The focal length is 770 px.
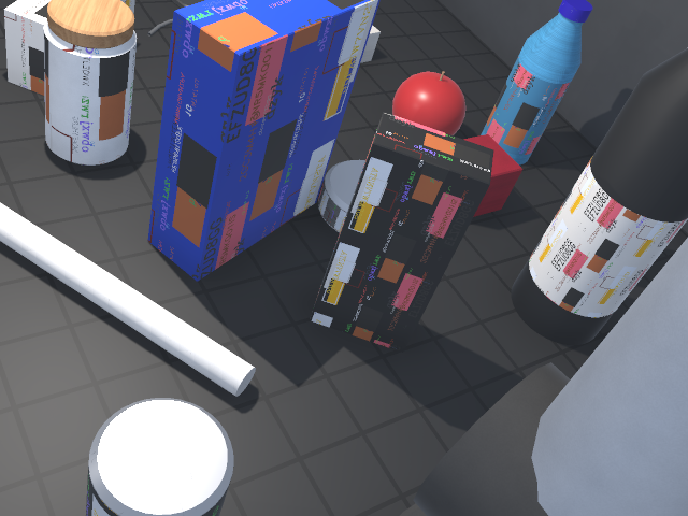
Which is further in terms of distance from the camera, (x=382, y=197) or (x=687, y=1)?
(x=687, y=1)

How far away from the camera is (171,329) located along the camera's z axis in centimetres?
55.7

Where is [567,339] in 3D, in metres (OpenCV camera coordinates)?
(0.198, 0.072, 0.682)

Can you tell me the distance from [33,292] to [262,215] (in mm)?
192

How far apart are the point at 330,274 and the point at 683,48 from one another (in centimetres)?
49.7

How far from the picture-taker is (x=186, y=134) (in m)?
0.55

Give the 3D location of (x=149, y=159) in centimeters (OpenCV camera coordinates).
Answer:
(-18.1, -9.2, 71.5)

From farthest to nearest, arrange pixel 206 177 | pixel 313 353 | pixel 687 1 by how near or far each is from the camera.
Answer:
pixel 687 1 > pixel 313 353 > pixel 206 177

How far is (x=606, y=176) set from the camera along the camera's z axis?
23.09 inches

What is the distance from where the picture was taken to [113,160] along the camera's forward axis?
2.270 feet

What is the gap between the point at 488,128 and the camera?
2.820 ft

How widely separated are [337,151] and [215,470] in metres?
0.46

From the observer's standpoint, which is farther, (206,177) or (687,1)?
(687,1)

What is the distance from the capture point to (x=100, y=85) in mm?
625

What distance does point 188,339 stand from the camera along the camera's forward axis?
554mm

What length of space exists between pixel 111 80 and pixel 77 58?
0.03 meters

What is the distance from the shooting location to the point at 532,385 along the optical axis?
1.238 ft

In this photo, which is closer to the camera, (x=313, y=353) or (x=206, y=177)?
(x=206, y=177)

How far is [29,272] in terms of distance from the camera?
0.59m

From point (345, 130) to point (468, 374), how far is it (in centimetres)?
32.1

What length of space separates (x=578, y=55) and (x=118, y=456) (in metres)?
0.61

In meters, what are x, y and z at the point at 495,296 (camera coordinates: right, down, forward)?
(0.139, 0.035, 0.708)

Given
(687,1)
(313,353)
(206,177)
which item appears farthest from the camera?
(687,1)
